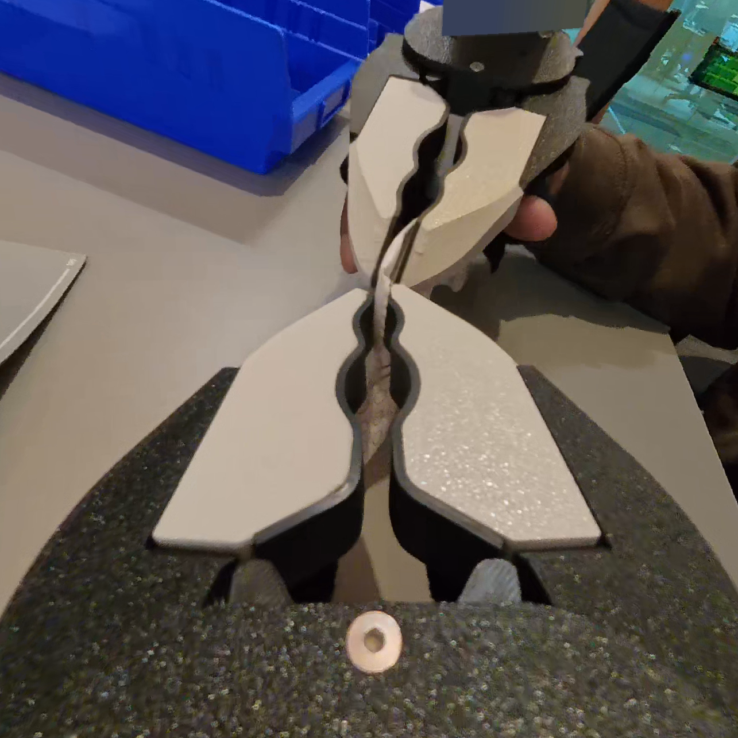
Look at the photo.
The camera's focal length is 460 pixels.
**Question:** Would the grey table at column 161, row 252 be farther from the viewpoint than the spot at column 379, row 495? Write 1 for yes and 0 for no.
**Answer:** 1

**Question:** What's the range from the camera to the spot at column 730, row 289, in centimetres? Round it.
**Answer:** 32

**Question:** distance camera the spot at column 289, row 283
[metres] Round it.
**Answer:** 0.27

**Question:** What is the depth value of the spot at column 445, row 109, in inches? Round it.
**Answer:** 7

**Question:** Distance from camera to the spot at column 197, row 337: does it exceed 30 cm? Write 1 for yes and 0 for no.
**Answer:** 0

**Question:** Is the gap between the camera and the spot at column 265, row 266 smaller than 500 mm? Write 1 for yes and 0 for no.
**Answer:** 1

